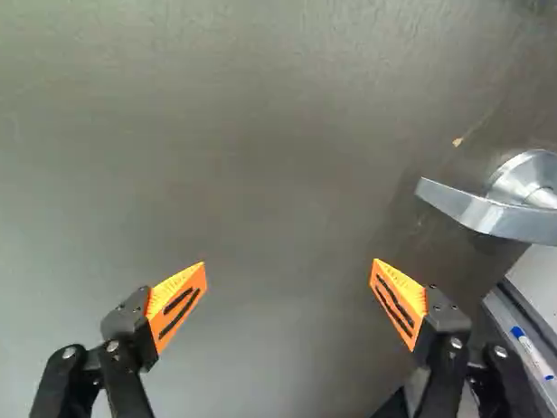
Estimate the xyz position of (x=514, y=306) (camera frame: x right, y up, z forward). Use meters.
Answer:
(0.626, -0.257, 0.522)

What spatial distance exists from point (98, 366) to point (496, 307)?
836 millimetres

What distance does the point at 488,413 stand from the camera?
0.271 feet

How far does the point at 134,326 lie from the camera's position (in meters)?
0.107

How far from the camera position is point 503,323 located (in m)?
0.500

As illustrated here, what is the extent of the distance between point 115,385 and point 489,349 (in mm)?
170

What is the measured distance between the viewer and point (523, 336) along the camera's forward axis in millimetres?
453

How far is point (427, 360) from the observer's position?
0.348 feet

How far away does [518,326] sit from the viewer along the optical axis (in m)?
0.479

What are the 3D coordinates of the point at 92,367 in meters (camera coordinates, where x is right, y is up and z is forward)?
(-0.088, -0.075, 0.099)

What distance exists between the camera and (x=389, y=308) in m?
0.148

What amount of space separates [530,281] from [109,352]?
0.832 m

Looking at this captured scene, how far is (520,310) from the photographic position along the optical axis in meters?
0.506

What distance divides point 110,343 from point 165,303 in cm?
3.1

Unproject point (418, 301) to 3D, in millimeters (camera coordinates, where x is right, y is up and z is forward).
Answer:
(83, -55, 123)

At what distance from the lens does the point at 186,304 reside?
0.153m
